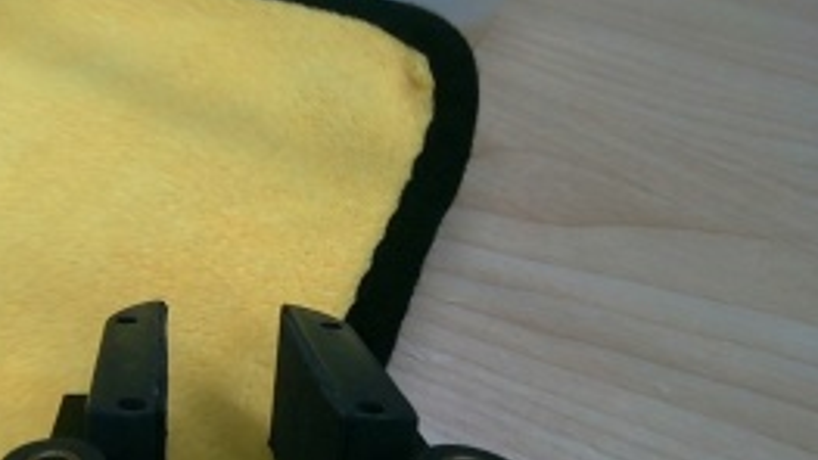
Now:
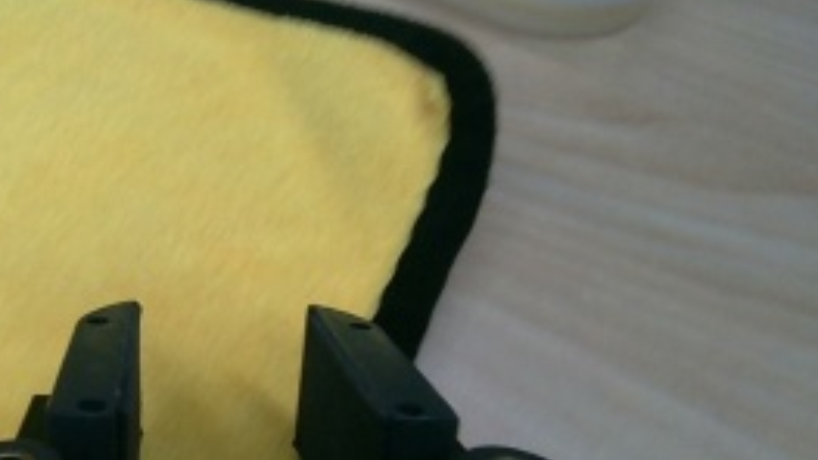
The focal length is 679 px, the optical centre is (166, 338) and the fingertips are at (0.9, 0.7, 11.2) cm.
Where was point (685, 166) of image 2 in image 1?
[520, 200]
